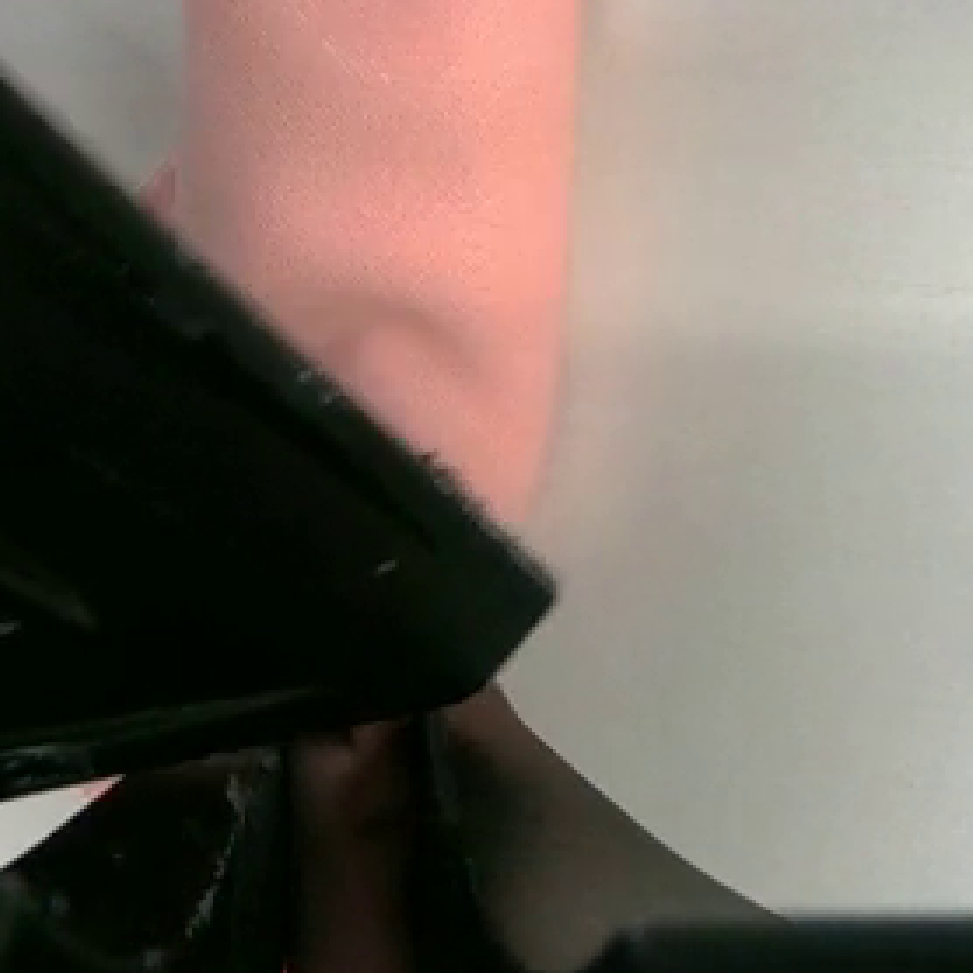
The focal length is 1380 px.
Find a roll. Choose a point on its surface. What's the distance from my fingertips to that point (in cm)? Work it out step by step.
Where the fingertips would meet: at (354, 644), depth ~ 14.9 cm
Roll: at (386, 50), depth ~ 12.5 cm
Ahead = object depth - fingertip depth = 12.5 - 14.9 = -2.4 cm
Right of the fingertips ~ 0.3 cm
Down from the fingertips ~ -5.7 cm
Straight-line distance = sqrt(ahead**2 + right**2 + down**2) = sqrt((-2.4)**2 + 0.3**2 + (-5.7)**2) = 6.2 cm
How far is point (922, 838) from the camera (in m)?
0.136
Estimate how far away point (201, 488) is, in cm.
8.4
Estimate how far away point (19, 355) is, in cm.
7.5
